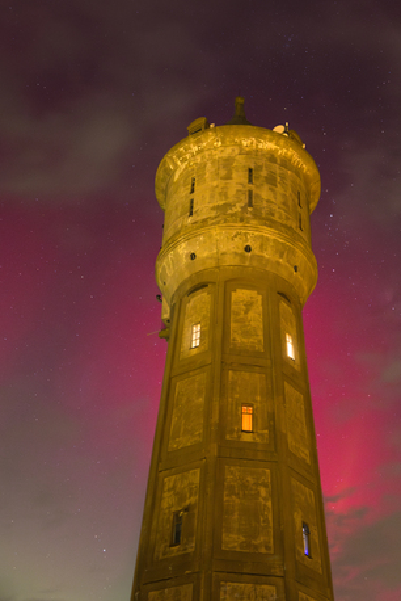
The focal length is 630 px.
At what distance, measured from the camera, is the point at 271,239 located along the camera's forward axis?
33.9 meters

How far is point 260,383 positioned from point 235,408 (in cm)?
194

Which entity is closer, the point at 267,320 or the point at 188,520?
the point at 188,520

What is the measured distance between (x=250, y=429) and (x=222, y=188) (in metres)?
13.9

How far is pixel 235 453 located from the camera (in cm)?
2727

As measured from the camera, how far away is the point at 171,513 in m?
26.8

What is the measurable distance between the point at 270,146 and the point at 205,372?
49.1 feet

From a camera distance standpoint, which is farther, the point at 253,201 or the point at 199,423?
the point at 253,201

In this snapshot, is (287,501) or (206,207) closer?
(287,501)

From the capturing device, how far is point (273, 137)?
37522 millimetres

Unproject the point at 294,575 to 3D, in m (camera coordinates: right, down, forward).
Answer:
(3.64, 10.64, 24.38)

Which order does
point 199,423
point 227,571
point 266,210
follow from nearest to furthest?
point 227,571
point 199,423
point 266,210

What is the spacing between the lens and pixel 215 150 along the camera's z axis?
3721 cm

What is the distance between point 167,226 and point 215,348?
9947 millimetres

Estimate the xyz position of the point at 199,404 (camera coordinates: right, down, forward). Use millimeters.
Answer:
(-19, 4820, 29382)

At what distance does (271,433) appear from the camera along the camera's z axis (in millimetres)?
28275

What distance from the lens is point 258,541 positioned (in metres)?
25.1

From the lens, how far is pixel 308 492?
28.2m

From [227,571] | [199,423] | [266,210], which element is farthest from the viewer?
[266,210]

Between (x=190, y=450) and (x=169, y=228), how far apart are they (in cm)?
1407

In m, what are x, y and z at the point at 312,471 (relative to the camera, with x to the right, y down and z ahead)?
(5.20, 7.92, 29.11)

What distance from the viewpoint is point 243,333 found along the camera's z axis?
31.7 meters

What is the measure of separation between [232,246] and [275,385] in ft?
26.4
